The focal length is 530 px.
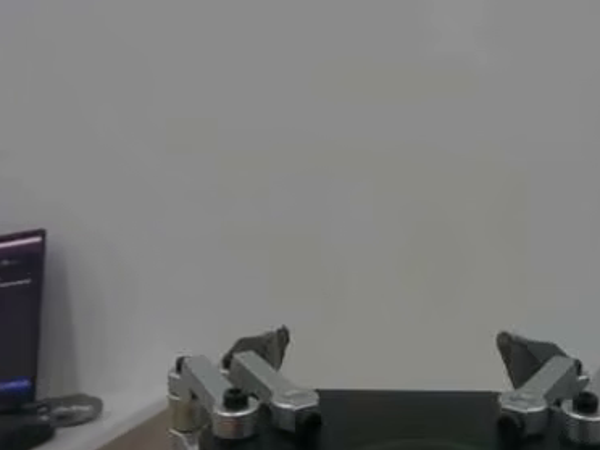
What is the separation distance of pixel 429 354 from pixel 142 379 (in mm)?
408

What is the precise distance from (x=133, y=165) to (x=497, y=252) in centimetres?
53.0

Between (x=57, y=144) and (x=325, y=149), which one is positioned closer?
(x=325, y=149)

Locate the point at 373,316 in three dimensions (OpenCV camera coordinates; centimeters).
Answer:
(10.0, 12.2, 70.8)

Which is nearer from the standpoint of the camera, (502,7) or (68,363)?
(502,7)

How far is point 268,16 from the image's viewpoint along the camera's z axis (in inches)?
29.60

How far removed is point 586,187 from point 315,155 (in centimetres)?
35.9

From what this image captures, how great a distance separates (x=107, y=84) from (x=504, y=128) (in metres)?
0.576

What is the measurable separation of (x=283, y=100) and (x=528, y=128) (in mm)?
334

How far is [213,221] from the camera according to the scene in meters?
0.772

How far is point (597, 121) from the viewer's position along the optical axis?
0.626m

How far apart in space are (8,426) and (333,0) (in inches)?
24.46

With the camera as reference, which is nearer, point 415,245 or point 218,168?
point 415,245

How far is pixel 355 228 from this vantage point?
28.17 inches

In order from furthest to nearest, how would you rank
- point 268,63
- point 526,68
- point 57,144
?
point 57,144, point 268,63, point 526,68

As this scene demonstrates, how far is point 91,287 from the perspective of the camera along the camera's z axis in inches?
32.36

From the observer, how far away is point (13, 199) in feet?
2.823

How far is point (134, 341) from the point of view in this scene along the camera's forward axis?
2.626ft

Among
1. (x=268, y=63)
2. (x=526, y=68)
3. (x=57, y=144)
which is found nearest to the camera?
(x=526, y=68)

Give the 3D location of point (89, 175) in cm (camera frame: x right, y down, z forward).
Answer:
(-30.5, -7.4, 82.7)

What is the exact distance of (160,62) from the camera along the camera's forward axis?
798mm

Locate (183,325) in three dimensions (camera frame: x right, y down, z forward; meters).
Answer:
(-0.161, 0.140, 0.782)

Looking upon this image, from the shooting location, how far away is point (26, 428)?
570mm
